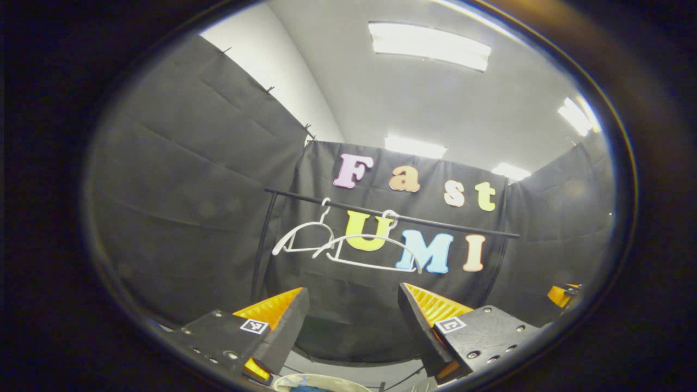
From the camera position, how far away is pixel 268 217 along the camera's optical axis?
2.250ft

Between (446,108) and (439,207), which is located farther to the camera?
(446,108)

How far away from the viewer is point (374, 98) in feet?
7.114

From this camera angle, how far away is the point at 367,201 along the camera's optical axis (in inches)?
50.88

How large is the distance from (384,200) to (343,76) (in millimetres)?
2011

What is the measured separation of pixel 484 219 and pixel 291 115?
1904 millimetres

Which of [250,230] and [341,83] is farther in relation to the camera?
[341,83]

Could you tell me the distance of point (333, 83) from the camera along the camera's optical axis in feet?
6.515

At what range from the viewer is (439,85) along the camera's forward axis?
4.945ft

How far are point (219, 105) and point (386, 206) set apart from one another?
55.32 inches

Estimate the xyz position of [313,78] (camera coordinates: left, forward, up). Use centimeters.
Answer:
(51.0, 187.1, 193.5)

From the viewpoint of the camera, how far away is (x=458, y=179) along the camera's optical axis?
119.1 centimetres

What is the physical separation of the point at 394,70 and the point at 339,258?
2358 millimetres

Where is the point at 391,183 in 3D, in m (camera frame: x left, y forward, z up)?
(-0.325, 1.313, 0.131)

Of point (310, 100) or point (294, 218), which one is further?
point (310, 100)

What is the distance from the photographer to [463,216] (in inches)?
41.68

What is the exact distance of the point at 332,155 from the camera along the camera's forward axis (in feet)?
4.968
